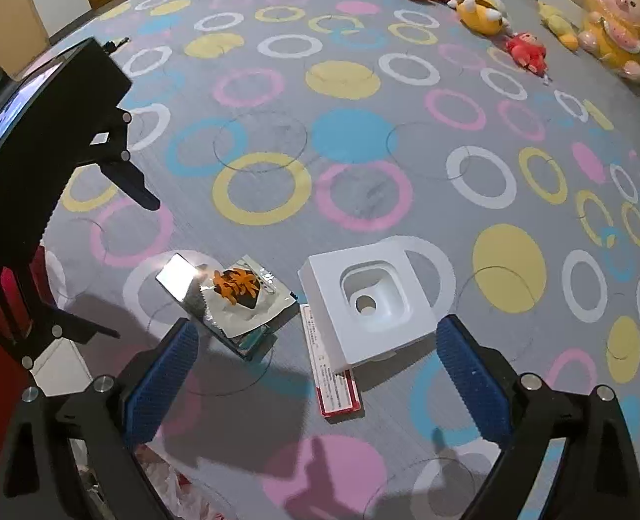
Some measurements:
- extra depth of the spot at (141,143) over the red-and-white box at (334,377): 108 millimetres
- the bedspread at (369,177) range from camera: 343 millimetres
- the white tray at (371,303) camera depth: 278 millimetres
- depth excess of the spot at (232,149) over the spot at (230,309): 99 millimetres
- the spot at (415,48) distance to camera: 465 millimetres
- the spot at (246,141) distance from lens: 354 millimetres
- more remote of the spot at (507,269) and the spot at (440,49): the spot at (440,49)
- 3D distance between the spot at (246,141) and the spot at (507,269): 353 millimetres
